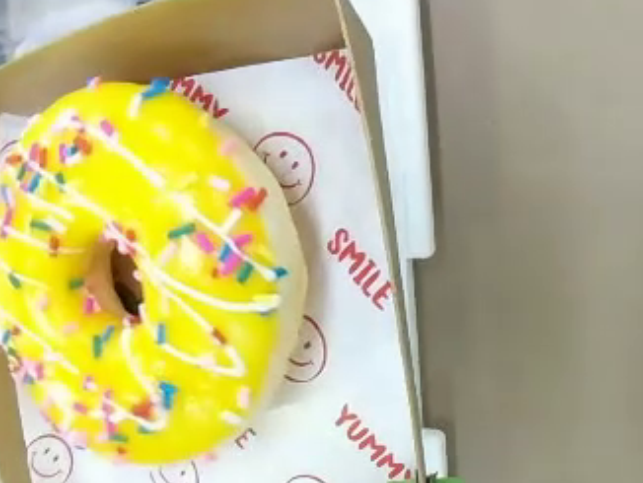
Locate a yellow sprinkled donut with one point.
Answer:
(142, 271)

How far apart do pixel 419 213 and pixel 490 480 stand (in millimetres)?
166

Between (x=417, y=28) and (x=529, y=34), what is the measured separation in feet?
0.197

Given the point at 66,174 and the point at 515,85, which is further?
the point at 515,85

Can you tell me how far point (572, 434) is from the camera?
372mm

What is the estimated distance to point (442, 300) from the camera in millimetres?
396

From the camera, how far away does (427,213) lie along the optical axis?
1.201ft

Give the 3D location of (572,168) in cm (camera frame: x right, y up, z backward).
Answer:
(13.0, 4.0, -35.6)

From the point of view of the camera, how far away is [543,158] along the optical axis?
1.187 feet

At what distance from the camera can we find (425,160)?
1.191 ft

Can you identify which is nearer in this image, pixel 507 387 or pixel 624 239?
pixel 624 239

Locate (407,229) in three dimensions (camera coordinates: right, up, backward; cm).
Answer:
(4.5, 0.6, -37.2)

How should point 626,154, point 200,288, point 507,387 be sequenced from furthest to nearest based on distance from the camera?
1. point 507,387
2. point 626,154
3. point 200,288

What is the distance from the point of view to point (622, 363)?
357mm

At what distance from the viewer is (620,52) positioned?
338mm

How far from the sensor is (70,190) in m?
0.165

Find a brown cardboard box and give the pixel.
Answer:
[10,418]

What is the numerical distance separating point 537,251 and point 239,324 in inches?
9.92

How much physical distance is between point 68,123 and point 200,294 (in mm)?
54
